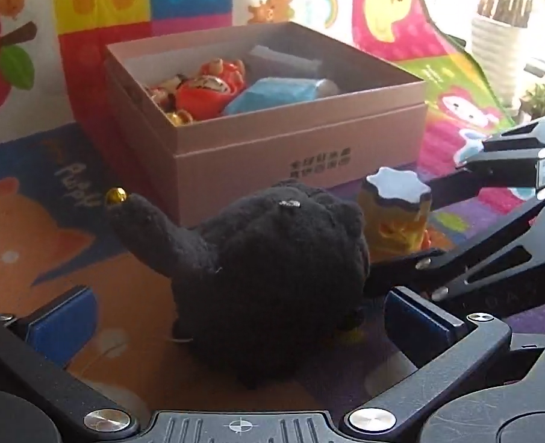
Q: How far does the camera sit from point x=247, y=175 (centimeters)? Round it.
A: 27 centimetres
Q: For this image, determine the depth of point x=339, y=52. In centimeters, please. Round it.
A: 37 centimetres
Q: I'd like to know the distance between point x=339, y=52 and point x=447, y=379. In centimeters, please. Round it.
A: 34 centimetres
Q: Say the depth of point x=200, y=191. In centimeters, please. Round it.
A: 26 centimetres
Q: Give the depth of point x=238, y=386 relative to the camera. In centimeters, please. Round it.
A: 19 centimetres
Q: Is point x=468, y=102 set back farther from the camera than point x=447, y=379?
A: yep
